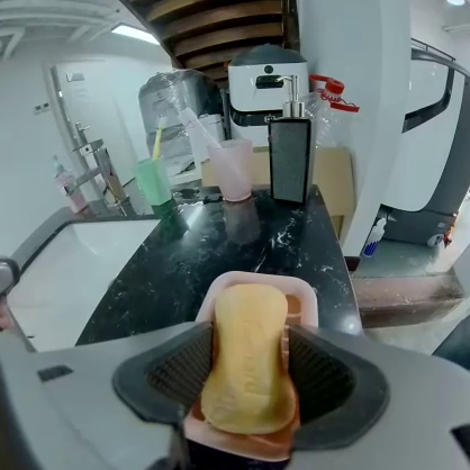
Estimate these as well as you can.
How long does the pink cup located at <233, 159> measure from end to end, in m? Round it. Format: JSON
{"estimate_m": 0.10}
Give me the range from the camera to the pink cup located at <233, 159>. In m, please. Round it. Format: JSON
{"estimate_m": 0.26}
